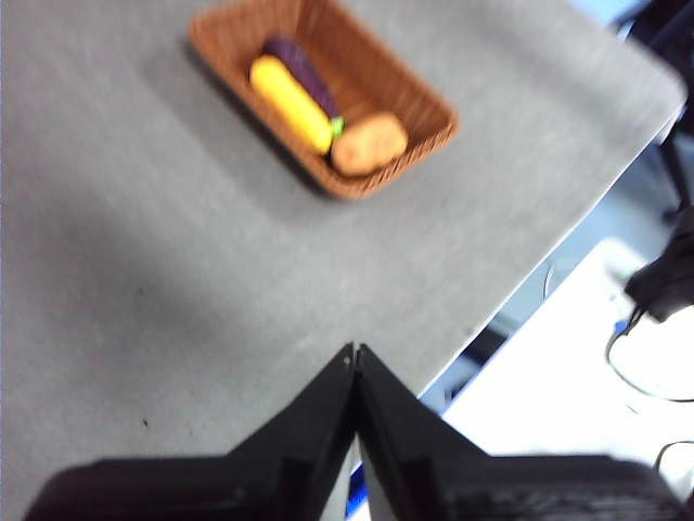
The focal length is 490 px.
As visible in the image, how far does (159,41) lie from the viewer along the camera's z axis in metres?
0.594

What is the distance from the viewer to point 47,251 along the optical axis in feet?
1.514

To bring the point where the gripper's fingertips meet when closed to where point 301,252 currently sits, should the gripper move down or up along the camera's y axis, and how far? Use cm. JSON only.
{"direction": "up", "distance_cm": 3.6}

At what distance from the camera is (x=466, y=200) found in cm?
58.5

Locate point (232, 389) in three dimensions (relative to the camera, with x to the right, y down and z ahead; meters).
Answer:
(-0.109, 0.114, 0.440)

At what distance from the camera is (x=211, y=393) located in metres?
0.435

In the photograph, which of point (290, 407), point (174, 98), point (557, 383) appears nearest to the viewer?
point (290, 407)

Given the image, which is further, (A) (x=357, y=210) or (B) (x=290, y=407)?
(A) (x=357, y=210)

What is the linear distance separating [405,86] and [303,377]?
35.6 cm

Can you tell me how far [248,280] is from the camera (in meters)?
0.487

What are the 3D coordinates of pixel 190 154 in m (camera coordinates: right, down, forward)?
(-0.179, -0.116, 0.536)

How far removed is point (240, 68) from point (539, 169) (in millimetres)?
392

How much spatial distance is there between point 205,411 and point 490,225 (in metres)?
0.367

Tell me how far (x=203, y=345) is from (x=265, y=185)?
0.187 m

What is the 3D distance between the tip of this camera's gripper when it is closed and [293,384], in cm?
33.7

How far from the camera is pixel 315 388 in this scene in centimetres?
10.3

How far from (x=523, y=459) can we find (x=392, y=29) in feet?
2.366

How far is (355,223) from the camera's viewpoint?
54.1 centimetres

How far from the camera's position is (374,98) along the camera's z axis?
618 mm

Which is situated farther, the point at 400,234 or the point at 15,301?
the point at 400,234

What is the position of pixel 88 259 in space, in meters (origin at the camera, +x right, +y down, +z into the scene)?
(-0.250, -0.001, 0.465)

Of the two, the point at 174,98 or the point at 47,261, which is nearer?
the point at 47,261

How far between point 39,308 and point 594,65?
0.782 meters

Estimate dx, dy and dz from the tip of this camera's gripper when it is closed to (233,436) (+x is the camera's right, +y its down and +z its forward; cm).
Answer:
(-10.4, 12.4, 29.2)

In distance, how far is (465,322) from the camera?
51.5 centimetres

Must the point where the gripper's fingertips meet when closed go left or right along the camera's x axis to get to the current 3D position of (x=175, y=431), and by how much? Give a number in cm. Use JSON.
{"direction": "left", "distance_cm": 15.2}

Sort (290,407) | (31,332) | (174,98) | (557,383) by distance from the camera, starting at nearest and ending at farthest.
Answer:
(290,407) → (31,332) → (557,383) → (174,98)
